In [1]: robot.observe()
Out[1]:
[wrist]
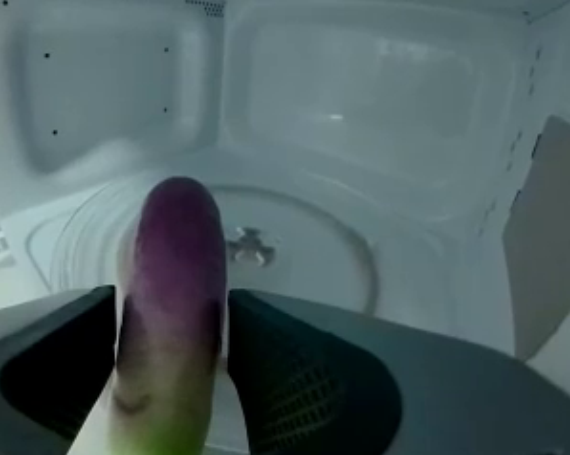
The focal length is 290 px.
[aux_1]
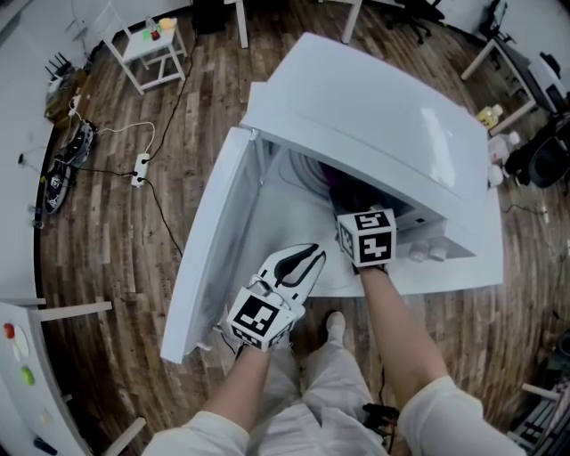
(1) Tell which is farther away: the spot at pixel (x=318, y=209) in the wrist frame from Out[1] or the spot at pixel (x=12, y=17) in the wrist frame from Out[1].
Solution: The spot at pixel (x=318, y=209) in the wrist frame from Out[1] lies farther out.
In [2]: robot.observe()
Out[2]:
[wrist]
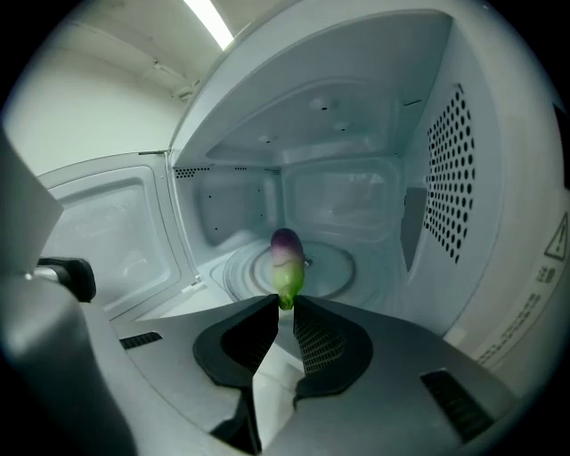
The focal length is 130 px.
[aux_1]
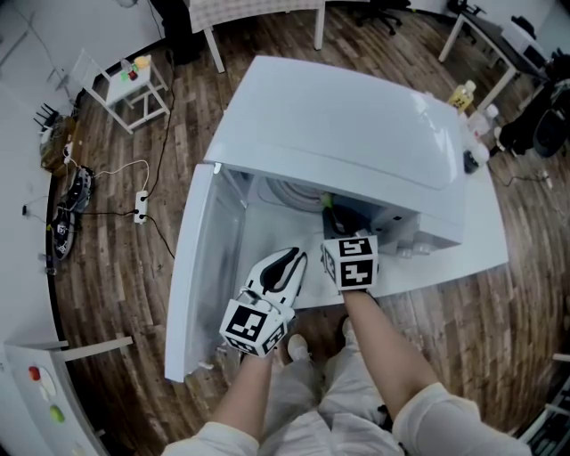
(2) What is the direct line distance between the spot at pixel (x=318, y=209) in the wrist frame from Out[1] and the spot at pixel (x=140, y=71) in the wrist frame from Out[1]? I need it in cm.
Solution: Around 20.9 centimetres, point to point.
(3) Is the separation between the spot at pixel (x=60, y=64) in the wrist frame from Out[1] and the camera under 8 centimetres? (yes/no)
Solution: no
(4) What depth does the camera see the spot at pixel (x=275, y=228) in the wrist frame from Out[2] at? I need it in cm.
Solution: The camera is 37.5 centimetres from the spot at pixel (x=275, y=228) in the wrist frame from Out[2].
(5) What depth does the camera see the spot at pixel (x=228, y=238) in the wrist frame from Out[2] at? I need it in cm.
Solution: Looks like 27.5 centimetres.
